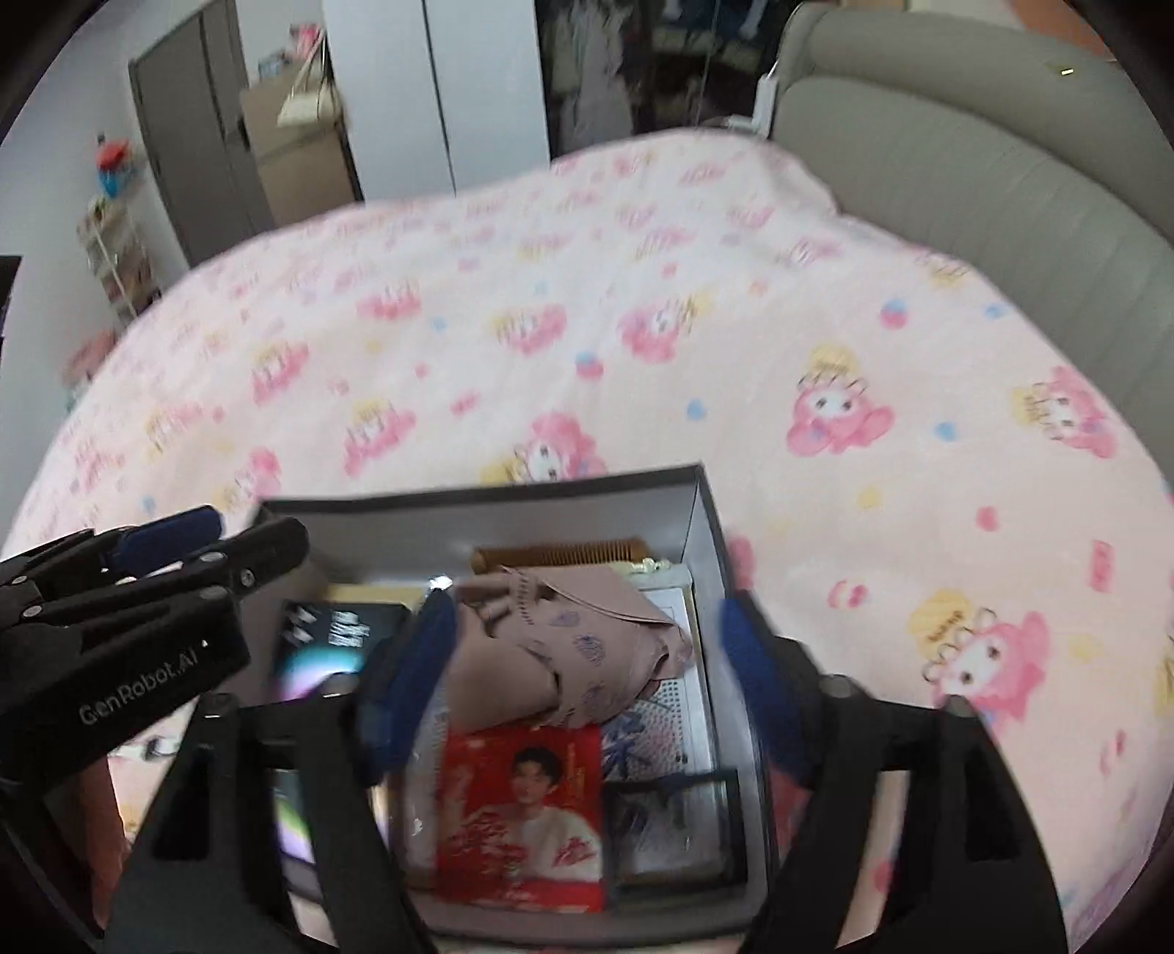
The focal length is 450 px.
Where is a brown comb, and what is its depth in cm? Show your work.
Location: (613, 551)
Edge pixels: (471, 561), (648, 549)
Size in the image = sqrt((648 - 471)^2 + (561 - 549)^2) = 177 px
Physical size ≈ 12.2 cm
Distance = focal length * physical size / size in the image = 450 * 12.2 / 177 = 31.0 cm
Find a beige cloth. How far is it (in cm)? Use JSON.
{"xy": [560, 643], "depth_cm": 23.6}
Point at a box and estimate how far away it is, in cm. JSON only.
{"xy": [409, 538], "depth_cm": 28.3}
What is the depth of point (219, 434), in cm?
41.2
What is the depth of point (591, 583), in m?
0.271
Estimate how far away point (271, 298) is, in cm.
62.8
